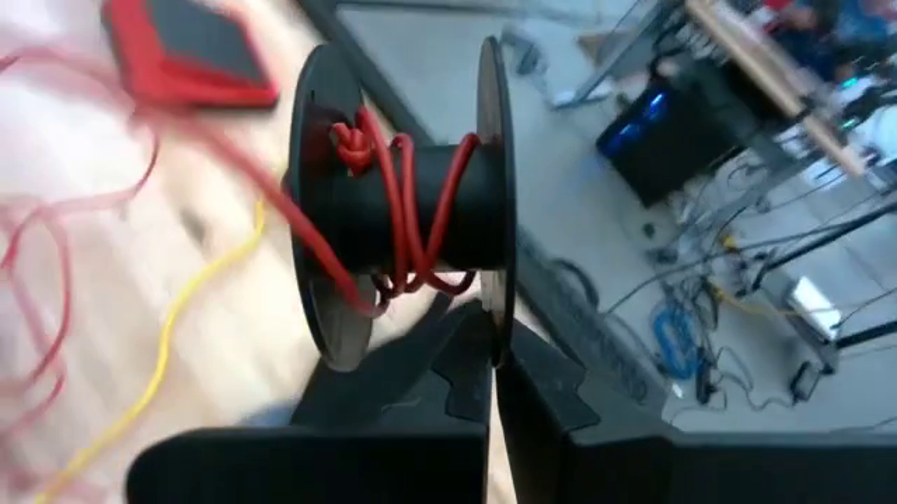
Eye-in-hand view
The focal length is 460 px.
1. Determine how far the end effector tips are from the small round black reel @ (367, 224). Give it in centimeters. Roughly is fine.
Approximately 4 cm.
